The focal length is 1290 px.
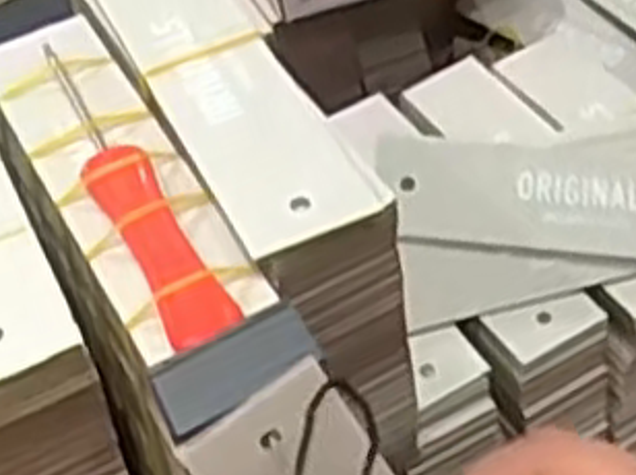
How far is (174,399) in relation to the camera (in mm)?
254

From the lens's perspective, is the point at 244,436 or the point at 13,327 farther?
the point at 13,327

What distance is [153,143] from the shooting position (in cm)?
31.3

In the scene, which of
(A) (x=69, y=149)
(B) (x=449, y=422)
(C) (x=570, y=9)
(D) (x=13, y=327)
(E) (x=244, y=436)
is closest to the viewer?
(E) (x=244, y=436)

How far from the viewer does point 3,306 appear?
28.0cm

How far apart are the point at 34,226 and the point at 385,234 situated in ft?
0.261

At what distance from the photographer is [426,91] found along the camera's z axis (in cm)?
45.9

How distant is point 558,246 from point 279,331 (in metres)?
0.157

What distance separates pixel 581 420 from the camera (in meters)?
0.422

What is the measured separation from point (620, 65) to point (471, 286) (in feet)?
0.521

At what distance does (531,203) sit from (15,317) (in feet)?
0.571

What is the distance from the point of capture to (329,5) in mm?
487

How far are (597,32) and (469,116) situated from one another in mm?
98

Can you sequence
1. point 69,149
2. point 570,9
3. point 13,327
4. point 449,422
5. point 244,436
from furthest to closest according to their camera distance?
point 570,9 → point 449,422 → point 69,149 → point 13,327 → point 244,436

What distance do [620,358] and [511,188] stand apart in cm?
6.6

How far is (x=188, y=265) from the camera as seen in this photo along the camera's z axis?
0.283 metres

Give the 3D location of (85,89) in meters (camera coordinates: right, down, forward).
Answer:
(-0.059, -0.038, 0.330)

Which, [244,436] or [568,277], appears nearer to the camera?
[244,436]

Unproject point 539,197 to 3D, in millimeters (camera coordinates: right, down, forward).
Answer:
(68, -12, 391)

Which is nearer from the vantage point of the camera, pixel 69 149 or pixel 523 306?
pixel 69 149

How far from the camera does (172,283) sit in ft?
0.918

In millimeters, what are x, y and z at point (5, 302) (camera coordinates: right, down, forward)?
(-67, 14, 281)

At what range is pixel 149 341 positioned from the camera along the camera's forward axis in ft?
0.897
